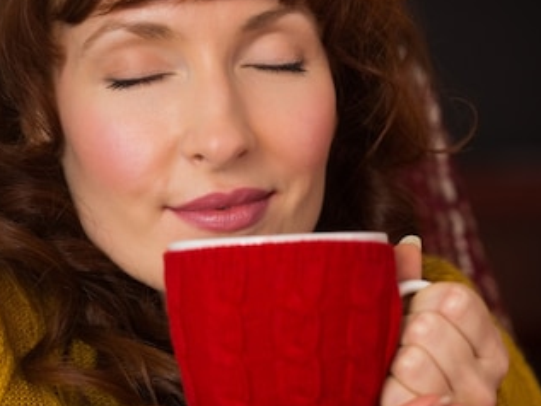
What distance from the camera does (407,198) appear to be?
1327 millimetres

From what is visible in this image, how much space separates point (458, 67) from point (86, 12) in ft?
7.12

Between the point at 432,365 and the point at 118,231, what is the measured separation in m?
0.26

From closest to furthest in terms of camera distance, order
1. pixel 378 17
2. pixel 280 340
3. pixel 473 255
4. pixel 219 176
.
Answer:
pixel 280 340 → pixel 219 176 → pixel 378 17 → pixel 473 255

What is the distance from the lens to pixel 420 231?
1.38 m

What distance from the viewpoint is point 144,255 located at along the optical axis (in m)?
1.07

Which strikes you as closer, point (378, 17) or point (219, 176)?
point (219, 176)

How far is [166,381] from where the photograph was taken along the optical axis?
1.12 metres

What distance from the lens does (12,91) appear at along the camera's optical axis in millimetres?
1157

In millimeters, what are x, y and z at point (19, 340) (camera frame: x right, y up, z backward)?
(-169, -93, -1124)

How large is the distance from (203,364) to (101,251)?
301 millimetres

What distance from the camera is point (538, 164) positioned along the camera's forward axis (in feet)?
10.4

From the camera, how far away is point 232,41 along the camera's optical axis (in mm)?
1044

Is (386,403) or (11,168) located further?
(11,168)

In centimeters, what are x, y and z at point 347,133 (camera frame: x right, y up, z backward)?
(6, 6, -131)

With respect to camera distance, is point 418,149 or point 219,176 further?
point 418,149

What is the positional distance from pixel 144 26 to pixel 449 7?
2.19 metres

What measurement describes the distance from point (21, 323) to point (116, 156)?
16 cm

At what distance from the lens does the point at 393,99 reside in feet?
4.21

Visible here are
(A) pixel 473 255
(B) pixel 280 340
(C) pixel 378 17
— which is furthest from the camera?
(A) pixel 473 255

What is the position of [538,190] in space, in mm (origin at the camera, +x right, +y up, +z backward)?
(513, 24, -3118)

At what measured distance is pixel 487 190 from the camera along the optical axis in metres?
3.11

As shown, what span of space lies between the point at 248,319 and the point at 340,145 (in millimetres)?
477
